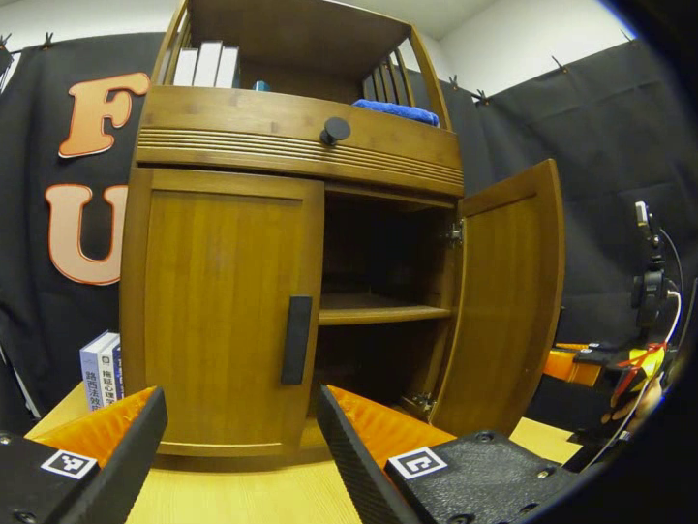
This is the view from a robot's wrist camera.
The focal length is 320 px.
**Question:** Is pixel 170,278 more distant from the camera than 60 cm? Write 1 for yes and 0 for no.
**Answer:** 0

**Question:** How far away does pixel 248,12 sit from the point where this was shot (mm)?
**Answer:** About 502 mm.

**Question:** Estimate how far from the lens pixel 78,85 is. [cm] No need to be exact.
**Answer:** 52 cm from the camera.

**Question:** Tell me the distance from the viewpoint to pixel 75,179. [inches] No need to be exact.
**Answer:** Estimated at 22 in.

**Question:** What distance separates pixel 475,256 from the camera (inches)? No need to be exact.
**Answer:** It's about 20 in away.

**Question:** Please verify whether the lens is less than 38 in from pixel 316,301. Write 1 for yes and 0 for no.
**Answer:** 1

